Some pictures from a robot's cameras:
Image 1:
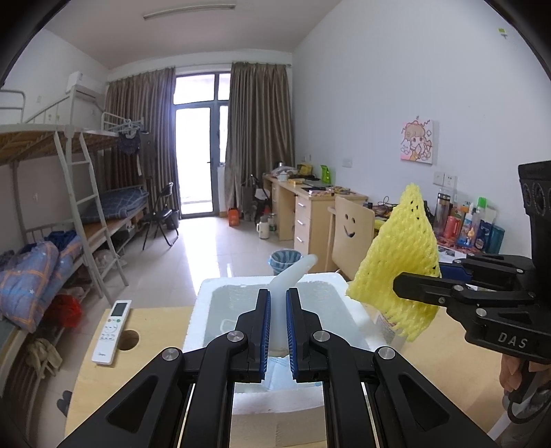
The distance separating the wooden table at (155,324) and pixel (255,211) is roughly 293 centimetres.
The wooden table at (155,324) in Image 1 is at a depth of 37 centimetres.
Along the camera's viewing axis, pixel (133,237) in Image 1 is 264 centimetres out.
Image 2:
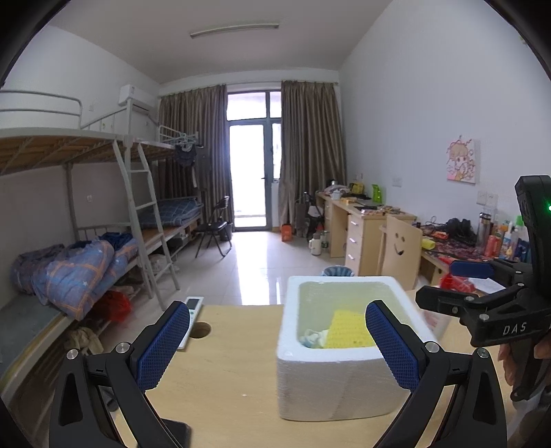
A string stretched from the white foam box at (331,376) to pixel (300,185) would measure 347 centimetres.
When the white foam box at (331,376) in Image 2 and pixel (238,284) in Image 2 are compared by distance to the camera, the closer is the white foam box at (331,376) in Image 2.
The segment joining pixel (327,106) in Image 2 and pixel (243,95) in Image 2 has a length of 152 centimetres.
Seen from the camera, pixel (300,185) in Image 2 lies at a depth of 347 centimetres.
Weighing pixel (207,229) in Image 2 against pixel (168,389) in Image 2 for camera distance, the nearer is pixel (168,389) in Image 2.
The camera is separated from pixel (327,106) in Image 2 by 309 centimetres.
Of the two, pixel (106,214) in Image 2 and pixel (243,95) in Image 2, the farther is pixel (243,95) in Image 2.
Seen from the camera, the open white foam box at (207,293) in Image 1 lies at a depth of 23 centimetres.
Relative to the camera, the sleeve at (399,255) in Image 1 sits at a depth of 12 centimetres.
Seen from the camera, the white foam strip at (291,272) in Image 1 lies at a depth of 14 centimetres.
